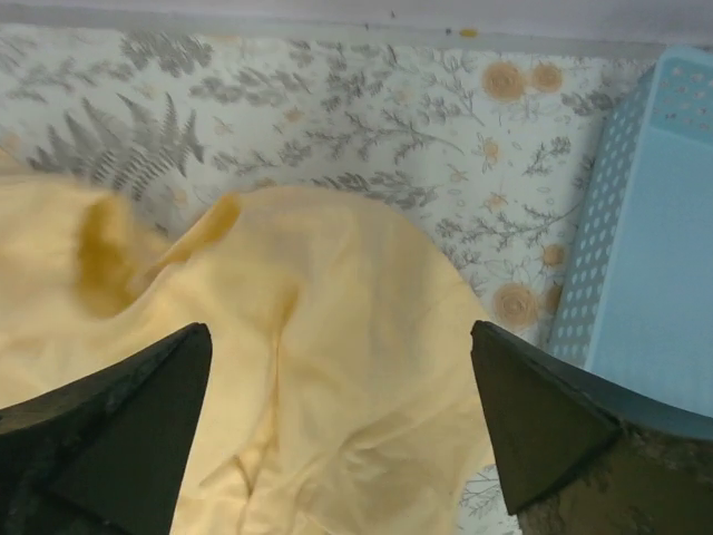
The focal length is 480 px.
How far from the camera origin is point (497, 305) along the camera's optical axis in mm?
408

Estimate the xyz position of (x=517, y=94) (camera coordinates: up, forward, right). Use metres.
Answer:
(0.156, 0.439, 0.145)

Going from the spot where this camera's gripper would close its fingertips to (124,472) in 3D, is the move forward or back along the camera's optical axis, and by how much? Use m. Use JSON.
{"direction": "back", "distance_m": 0.059}

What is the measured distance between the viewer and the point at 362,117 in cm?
42.5

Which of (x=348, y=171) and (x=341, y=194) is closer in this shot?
(x=341, y=194)

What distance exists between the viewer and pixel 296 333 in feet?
1.095

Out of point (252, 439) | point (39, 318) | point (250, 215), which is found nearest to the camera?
point (39, 318)

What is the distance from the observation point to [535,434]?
10.2cm

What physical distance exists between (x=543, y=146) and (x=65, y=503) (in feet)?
1.449

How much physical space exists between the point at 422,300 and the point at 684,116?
279 mm

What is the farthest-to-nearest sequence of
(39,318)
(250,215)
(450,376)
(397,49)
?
(397,49), (450,376), (250,215), (39,318)

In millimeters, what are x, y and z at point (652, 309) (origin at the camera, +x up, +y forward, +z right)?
(-35, 412, 250)

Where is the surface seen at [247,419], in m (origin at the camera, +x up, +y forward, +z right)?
(-0.111, 0.346, -0.079)

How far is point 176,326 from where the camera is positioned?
331mm

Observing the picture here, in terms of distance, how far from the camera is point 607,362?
1.321ft

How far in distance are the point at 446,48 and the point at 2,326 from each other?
1.336 feet

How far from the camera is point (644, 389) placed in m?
0.401

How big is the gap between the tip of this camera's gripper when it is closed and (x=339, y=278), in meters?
0.176

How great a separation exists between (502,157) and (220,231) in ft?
0.824

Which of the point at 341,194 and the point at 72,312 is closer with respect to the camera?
the point at 72,312

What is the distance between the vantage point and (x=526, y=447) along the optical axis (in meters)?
0.106

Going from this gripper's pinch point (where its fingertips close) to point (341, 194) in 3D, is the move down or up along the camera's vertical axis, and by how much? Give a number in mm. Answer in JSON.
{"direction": "up", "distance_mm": 72}

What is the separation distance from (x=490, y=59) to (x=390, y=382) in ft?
0.992

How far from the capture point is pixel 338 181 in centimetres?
41.5

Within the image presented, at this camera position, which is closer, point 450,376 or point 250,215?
point 250,215

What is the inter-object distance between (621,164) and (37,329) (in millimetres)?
415

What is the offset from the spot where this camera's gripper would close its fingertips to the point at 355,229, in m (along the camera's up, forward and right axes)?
(0.046, 0.178, 0.005)
